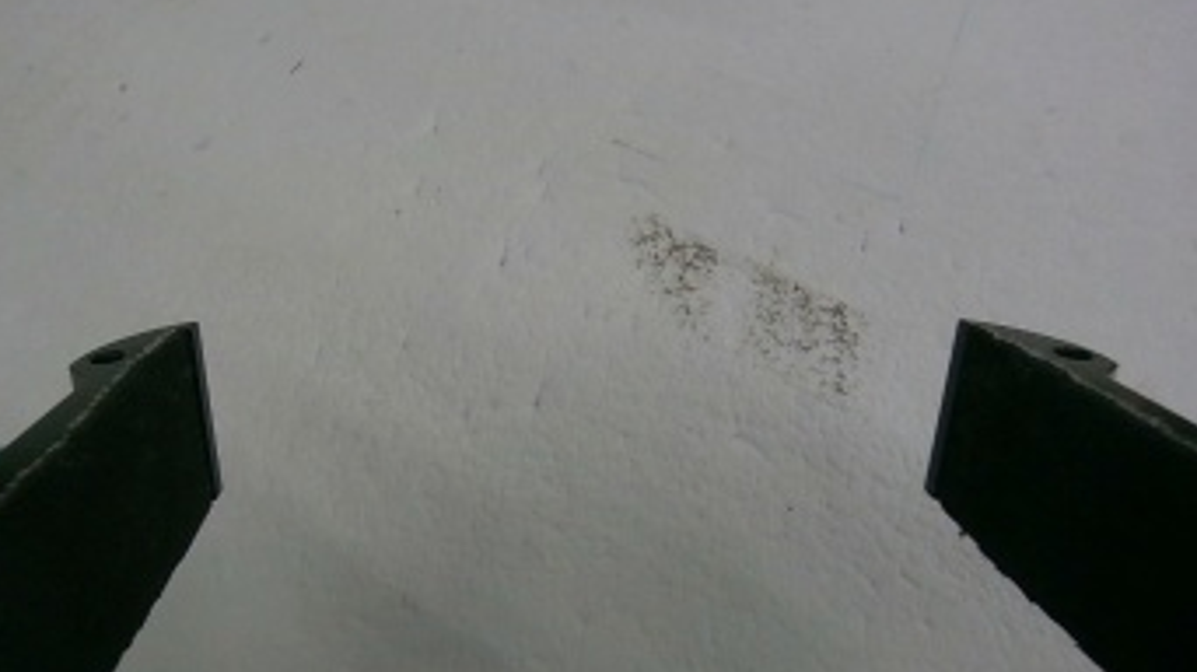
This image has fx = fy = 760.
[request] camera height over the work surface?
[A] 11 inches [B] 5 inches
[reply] [B] 5 inches
